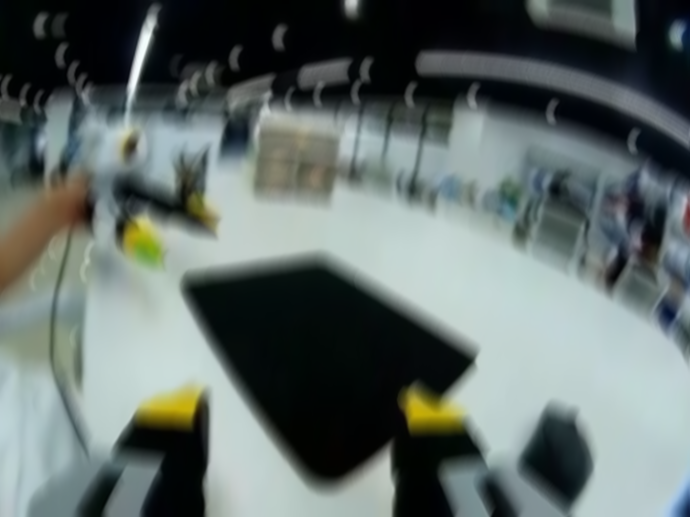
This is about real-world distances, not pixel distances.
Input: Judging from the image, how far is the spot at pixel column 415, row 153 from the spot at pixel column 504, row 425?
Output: Approximately 600.2 centimetres
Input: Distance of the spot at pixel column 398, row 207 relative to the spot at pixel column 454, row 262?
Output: Approximately 50.7 centimetres
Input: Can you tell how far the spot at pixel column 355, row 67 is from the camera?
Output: Approximately 433.5 centimetres
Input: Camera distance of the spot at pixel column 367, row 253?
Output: Approximately 47.2 centimetres
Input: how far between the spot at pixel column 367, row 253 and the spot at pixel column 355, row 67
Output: Approximately 517.9 centimetres
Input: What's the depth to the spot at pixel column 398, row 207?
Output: Approximately 99.0 centimetres
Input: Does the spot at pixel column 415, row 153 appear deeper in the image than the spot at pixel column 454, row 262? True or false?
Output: True
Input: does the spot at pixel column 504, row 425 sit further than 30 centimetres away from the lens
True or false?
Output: False
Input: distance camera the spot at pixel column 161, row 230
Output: Approximately 40.4 centimetres
